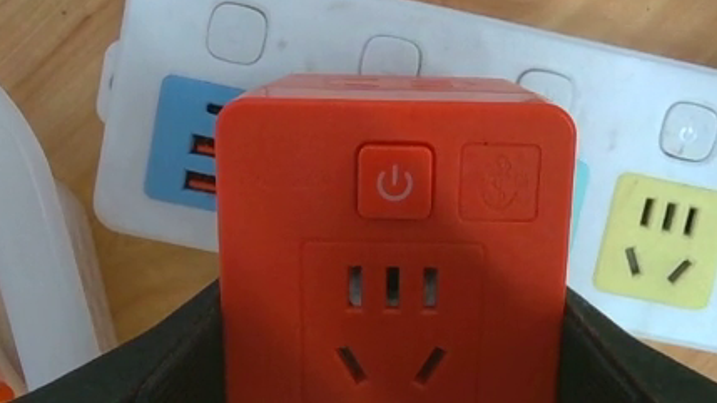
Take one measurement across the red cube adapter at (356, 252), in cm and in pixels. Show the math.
Physical span ≈ 5.7 cm
Edges: (221, 250), (565, 256)
Span in pixels = sqrt((565 - 221)^2 + (256 - 250)^2) = 344 px
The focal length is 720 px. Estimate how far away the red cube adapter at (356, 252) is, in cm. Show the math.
Depth = focal length * physical span / span in pixels = 720 * 5.7 / 344 = 11.9 cm
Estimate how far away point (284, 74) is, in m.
0.191
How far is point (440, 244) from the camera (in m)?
0.118
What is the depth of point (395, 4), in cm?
19.2
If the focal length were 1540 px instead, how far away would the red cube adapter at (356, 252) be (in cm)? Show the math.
Depth = focal length * physical span / span in pixels = 1540 * 5.7 / 344 = 25.5 cm
